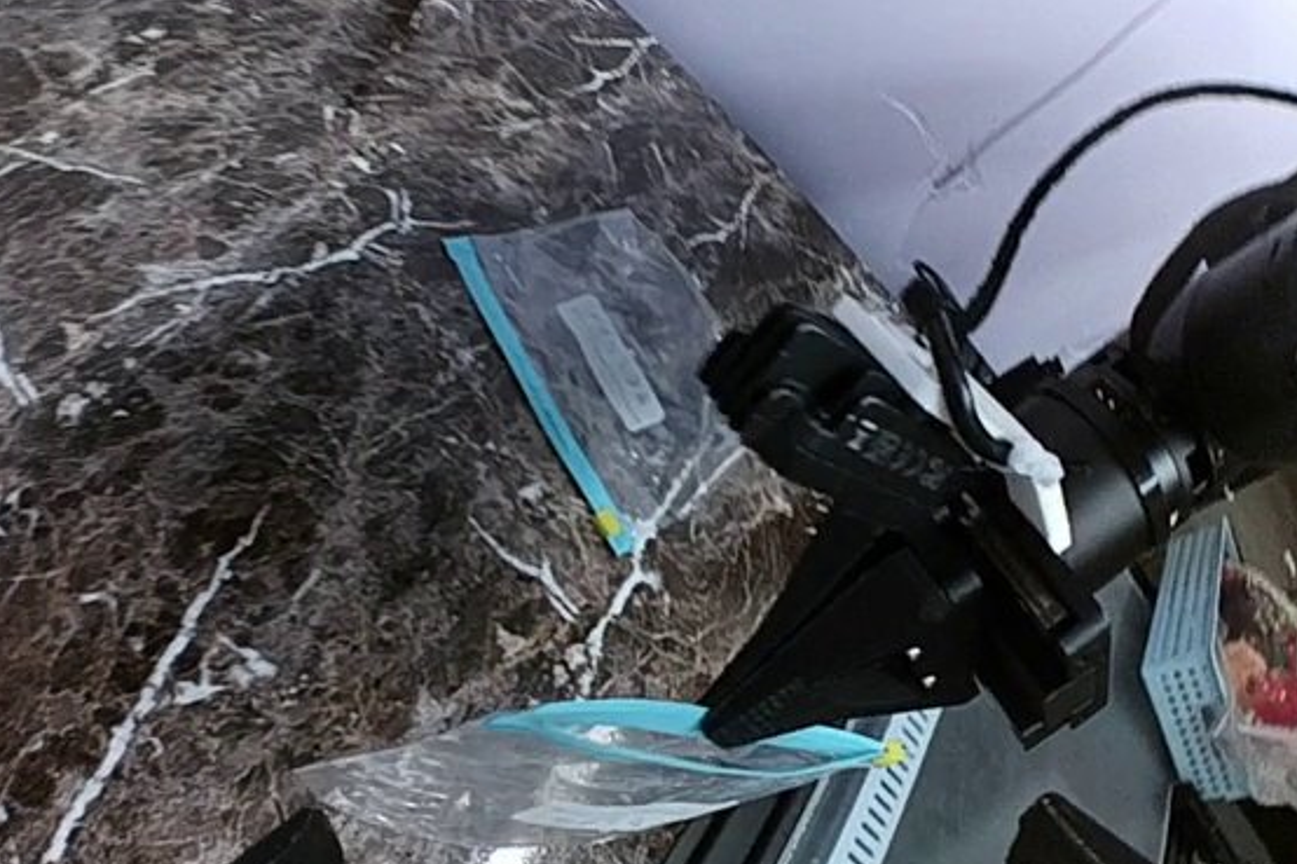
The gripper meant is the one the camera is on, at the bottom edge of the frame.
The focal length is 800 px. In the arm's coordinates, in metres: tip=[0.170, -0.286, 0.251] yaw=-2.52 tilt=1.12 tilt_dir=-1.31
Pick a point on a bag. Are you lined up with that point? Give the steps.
Bag: at (577, 771)
Spot straight below the gripper: (311, 861)
Gap right in the image ≈ 0.051 m
Gap up in the image ≈ 0.032 m
Image right, in the arm's axes = (cos(yaw), sin(yaw)) = (cos(-2.52), sin(-2.52)) = (-0.813, -0.582)
Image up, in the arm's axes = (-sin(yaw), cos(yaw)) = (0.582, -0.813)
Move = gap right · image right + gap up · image up = 0.051 · (-0.813, -0.582) + 0.032 · (0.582, -0.813) = (-0.023, -0.056) m
New position = tip + move = (0.170, -0.286) + (-0.023, -0.056) = (0.147, -0.342) m
Length of the move = √((-0.023)² + (-0.056)²) = 0.061 m
Lined up (within 0.02 m)? 0.061 ≥ 0.02, so no
